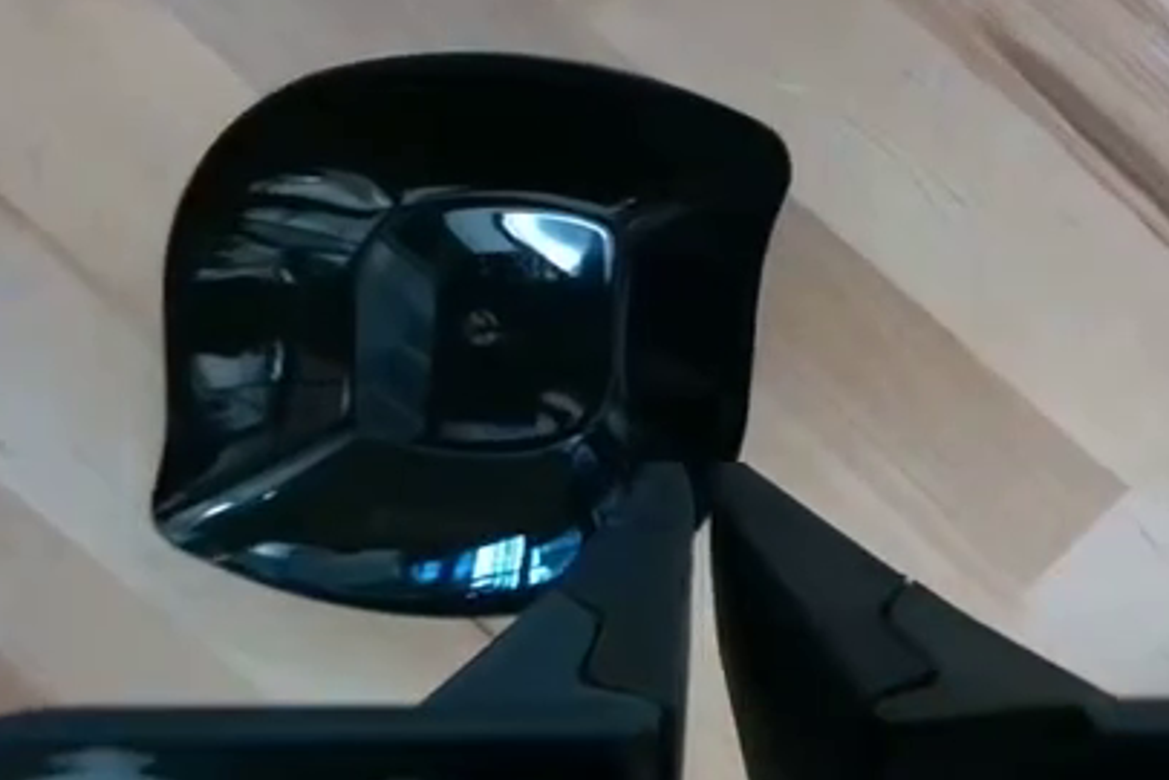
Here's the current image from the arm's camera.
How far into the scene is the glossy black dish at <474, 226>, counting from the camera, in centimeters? 14.7
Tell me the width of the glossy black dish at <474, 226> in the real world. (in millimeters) 91
